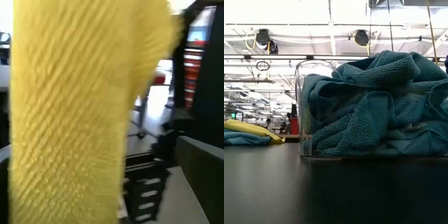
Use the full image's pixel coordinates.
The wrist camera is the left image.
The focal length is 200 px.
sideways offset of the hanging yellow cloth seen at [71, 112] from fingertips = Left 15 mm
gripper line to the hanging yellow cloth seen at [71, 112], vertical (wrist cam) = Up 35 mm
